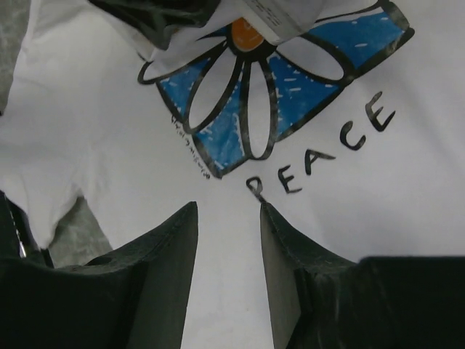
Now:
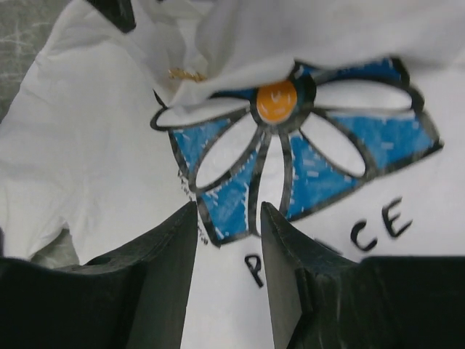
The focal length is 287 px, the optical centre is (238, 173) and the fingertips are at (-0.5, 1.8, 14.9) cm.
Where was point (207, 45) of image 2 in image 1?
out of view
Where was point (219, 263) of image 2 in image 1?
[222, 193]
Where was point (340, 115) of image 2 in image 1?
[312, 29]
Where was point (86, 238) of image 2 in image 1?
[99, 199]
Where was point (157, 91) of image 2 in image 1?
[138, 49]
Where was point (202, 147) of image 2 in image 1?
[189, 90]
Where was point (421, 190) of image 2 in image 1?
[399, 81]
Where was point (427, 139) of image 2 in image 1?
[398, 30]
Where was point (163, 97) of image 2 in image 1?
[144, 54]
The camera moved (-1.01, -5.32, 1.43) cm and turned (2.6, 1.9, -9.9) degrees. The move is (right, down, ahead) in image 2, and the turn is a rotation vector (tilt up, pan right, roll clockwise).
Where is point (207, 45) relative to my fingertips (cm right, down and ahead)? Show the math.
In image 1: out of view, so can't triangulate
Estimated depth ≈ 25.9 cm
Right of the camera = (x - centre x) × depth / focal length = (207 - 238) × 25.9 / 287 = -2.8 cm
Down from the camera = (y - centre y) × depth / focal length = (45 - 173) × 25.9 / 287 = -11.6 cm
Offset = (right, down, depth) - fingertips = (-2.8, -11.6, 25.9) - (-0.5, 1.8, 14.9) = (-2.3, -13.4, 11.0) cm
Would closing now pinch that exact spot? no
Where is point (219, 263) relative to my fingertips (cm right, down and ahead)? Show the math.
In image 1: (222, 193)
Lens distortion: small
Without the rotation = (222, 193) rotated by (-2.6, -1.9, 9.9) degrees = (208, 202)
Parallax in y = 202 - 263 = -61 px
Pixels from centre = 202 - 173 = 29 px
Depth = (focal length × move down - pixels from centre × move ahead) / parallax = (287 × (-5.32) - 29 × 1.43) / (-61) = (-1526.84 - 41.47) / (-61) = -1568.31 / (-61) = 25.7 cm
Right of the camera = (x - centre x) × depth / focal length = (219 - 238) × 25.7 / 287 = -1.7 cm
Down from the camera = (y - centre y) × depth / focal length = (263 - 173) × 25.7 / 287 = 8.1 cm
Offset = (right, down, depth) - fingertips = (-1.7, 8.1, 25.7) - (-0.5, 1.8, 14.9) = (-1.2, 6.3, 10.8) cm
Would closing now pinch that exact spot? no
